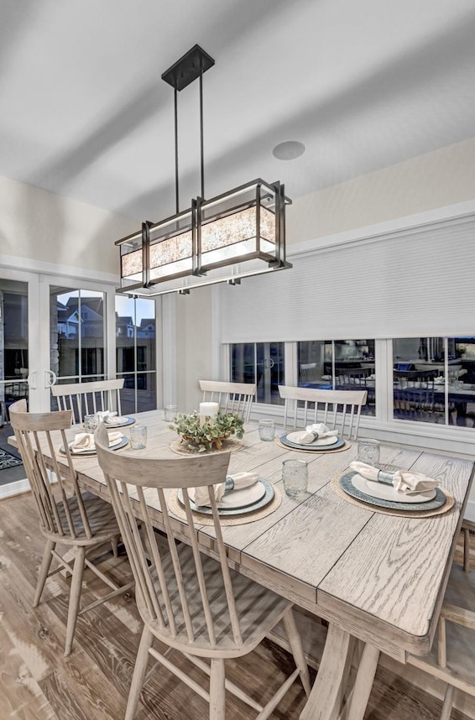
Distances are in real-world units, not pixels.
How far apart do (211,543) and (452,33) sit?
2307mm

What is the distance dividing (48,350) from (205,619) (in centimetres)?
284

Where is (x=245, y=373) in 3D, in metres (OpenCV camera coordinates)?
(0.09, 0.15, 3.85)

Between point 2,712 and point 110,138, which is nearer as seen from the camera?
point 2,712

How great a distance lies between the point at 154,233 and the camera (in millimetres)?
2386

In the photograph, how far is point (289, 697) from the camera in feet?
4.19

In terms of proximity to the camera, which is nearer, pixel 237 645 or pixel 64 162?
pixel 237 645

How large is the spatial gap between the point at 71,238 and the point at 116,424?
2.00 metres

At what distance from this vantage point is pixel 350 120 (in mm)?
2190

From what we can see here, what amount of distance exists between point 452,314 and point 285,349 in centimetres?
144

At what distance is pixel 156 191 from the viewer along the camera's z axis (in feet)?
10.4

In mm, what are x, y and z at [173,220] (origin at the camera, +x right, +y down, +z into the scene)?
(-326, -710, 1803)

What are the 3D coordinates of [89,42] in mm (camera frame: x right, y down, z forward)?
(-683, -1464, 1633)

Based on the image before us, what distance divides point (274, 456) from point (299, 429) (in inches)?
31.5

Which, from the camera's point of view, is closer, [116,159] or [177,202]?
[177,202]

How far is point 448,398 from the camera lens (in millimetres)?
2676

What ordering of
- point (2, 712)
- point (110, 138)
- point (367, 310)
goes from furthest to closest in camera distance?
point (367, 310)
point (110, 138)
point (2, 712)

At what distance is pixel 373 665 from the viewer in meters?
0.99

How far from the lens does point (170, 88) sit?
1917 mm

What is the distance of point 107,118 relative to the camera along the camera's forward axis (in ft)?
7.08

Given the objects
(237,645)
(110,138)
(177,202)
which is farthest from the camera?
(110,138)

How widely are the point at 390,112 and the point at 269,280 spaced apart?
1.65 m

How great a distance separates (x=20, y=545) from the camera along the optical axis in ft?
7.33
